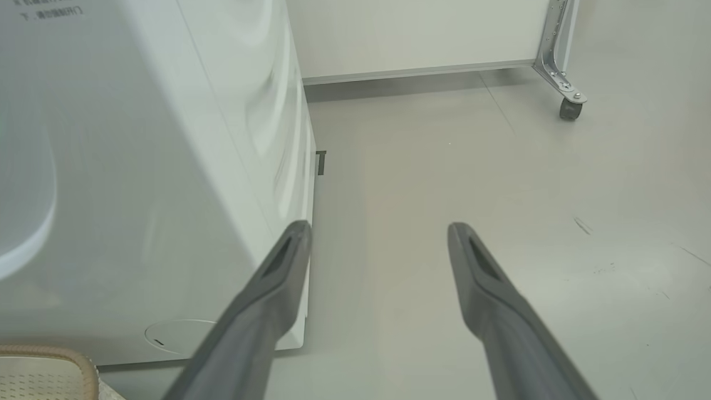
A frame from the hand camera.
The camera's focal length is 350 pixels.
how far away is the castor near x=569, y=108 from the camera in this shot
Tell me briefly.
The range from the camera to the castor near x=569, y=108 is 73.5 centimetres.
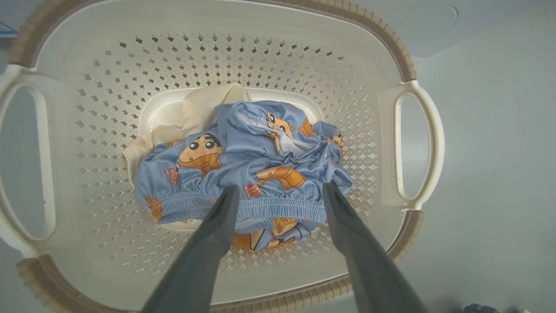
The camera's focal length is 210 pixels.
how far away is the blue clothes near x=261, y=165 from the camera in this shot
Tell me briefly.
The range from the camera to the blue clothes near x=261, y=165 is 17.0 centimetres.
